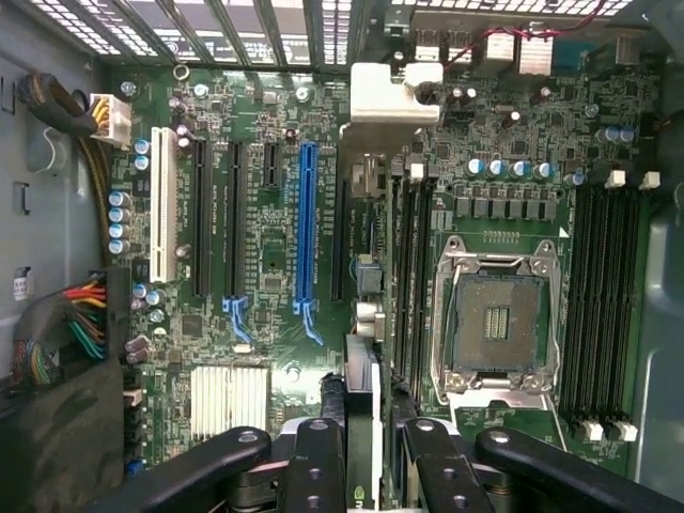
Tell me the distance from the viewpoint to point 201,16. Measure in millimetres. The depth is 185 millimetres.
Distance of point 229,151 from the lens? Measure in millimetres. The camera is 235 millimetres from point 229,151.
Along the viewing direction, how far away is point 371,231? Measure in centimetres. Roughly 24.2 centimetres.
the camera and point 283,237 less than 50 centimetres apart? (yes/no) yes
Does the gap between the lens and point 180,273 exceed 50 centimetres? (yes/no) no
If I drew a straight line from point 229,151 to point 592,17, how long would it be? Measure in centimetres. About 19.9 centimetres, straight-line.
